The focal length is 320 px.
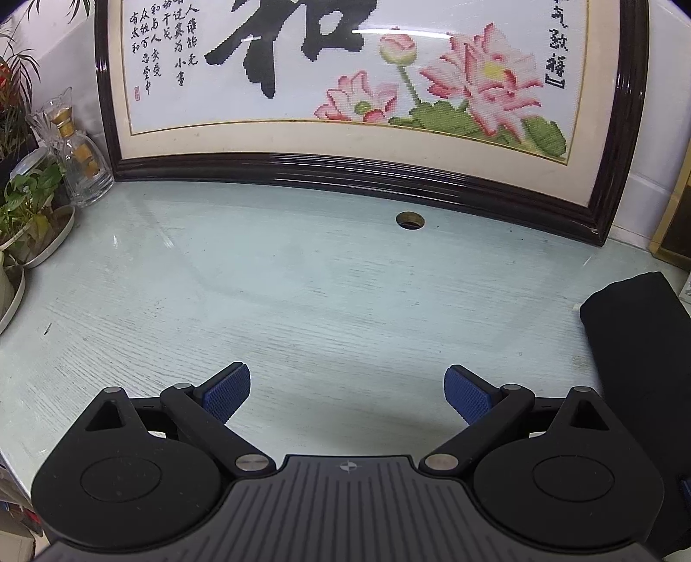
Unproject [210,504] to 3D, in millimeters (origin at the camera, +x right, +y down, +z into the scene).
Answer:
(-25, 39, 46)

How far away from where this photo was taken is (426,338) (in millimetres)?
292

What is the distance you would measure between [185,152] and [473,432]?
1.850ft

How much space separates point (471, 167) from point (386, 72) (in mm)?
159

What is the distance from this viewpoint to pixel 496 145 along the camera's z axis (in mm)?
337

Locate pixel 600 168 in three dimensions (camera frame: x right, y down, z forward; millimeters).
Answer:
(325, -157, 294)

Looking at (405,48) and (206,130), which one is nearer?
(405,48)

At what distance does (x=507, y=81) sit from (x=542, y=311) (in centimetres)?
26.9

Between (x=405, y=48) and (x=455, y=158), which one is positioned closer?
(x=405, y=48)

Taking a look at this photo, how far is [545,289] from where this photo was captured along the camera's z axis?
1.053 feet

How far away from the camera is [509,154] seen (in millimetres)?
337

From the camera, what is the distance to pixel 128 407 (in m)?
0.073

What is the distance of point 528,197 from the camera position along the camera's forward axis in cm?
35.5

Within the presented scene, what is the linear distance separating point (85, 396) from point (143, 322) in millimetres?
115

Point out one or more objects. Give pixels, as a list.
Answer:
- glass-topped table [302, 294]
- glass bottle [80, 151]

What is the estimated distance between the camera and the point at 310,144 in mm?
406

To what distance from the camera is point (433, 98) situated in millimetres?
327

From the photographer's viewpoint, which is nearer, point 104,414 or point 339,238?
point 104,414
